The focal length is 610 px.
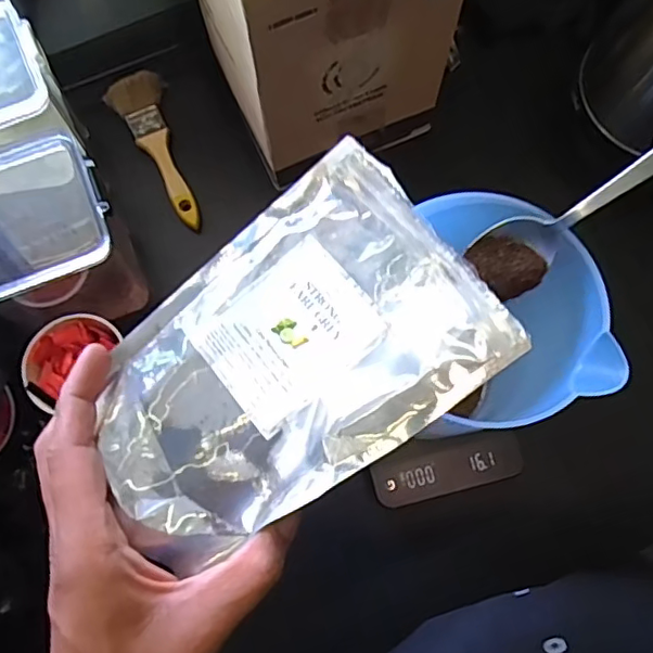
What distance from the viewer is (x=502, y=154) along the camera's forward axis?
671 mm

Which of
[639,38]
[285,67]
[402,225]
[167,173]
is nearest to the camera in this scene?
[402,225]

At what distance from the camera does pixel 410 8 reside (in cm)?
43.5

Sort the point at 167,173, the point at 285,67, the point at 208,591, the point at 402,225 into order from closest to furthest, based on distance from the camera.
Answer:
the point at 208,591 < the point at 402,225 < the point at 285,67 < the point at 167,173

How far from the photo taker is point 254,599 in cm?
24.8

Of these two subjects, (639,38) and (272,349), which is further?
(639,38)

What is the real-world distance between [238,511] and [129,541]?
47 mm

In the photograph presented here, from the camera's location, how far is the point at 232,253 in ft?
0.93

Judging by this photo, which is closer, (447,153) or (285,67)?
(285,67)

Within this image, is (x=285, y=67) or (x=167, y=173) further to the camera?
(x=167, y=173)

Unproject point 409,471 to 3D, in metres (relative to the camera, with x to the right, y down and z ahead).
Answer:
(0.068, 0.119, 0.500)

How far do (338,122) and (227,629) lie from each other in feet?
1.37

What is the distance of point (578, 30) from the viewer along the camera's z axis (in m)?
0.65

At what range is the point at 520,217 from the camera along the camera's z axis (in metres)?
0.34

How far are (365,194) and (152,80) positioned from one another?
0.42 m

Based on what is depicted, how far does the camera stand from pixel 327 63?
1.497ft

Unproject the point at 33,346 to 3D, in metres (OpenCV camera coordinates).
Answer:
(-0.219, 0.015, 0.456)

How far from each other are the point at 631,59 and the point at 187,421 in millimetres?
478

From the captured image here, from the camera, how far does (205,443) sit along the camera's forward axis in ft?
0.97

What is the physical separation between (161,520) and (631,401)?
46.3 cm

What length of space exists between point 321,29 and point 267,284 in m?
0.24

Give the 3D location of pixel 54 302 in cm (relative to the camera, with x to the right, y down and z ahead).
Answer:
(-20.5, -1.8, 46.1)

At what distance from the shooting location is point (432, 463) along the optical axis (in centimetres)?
50.3
